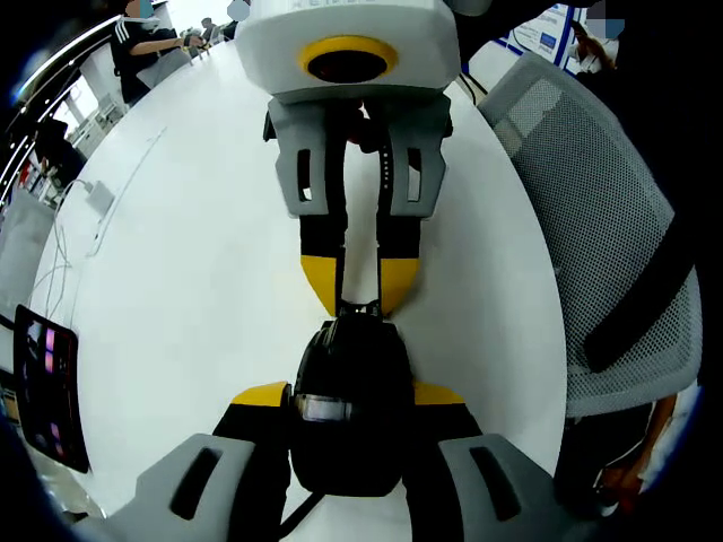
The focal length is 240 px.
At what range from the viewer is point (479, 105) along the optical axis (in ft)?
0.91

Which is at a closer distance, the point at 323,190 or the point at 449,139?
the point at 323,190

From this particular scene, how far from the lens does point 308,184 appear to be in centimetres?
11.9

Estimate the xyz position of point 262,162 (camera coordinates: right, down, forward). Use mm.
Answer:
(-103, -124, 230)

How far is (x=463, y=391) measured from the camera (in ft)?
0.50

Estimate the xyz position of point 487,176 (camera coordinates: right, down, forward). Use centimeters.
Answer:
(14.7, -10.9, 22.2)

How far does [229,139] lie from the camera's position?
256 mm

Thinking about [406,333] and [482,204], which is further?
[482,204]

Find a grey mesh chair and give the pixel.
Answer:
(588, 226)

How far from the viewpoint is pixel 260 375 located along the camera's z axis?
0.15 metres

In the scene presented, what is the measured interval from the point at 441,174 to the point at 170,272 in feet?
0.79

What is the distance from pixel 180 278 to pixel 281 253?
106mm

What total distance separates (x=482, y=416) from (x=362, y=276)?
0.15 metres

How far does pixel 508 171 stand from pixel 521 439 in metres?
0.29

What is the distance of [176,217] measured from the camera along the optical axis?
208 mm

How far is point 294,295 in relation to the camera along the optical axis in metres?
0.17

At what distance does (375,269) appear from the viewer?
0.605 ft

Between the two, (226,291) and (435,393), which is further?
(226,291)
